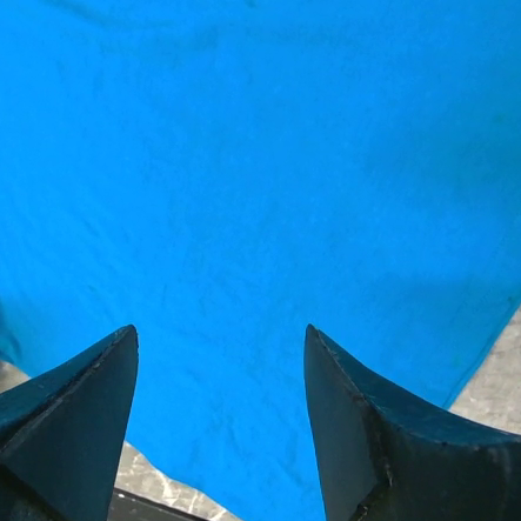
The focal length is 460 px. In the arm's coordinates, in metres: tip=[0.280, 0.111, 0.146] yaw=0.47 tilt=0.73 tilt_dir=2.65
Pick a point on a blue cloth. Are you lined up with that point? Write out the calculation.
Blue cloth: pixel (224, 175)
Going straight down, the gripper lands at: (335, 250)
Gap right in the image ≈ -0.071 m
Gap up in the image ≈ 0.039 m
Image right, in the arm's axes = (cos(yaw), sin(yaw)) = (cos(0.47), sin(0.47)) = (0.892, 0.453)
Image up, in the arm's axes = (-sin(yaw), cos(yaw)) = (-0.453, 0.892)
Move = gap right × image right + gap up × image up = -0.071 × (0.892, 0.453) + 0.039 × (-0.453, 0.892) = (-0.081, 0.003) m
New position = tip + move = (0.280, 0.111) + (-0.081, 0.003) = (0.199, 0.114) m
Distance to move = √((-0.081)² + 0.003²) = 0.081 m
Lined up (within 0.02 m)? 0.081 ≥ 0.02, so no
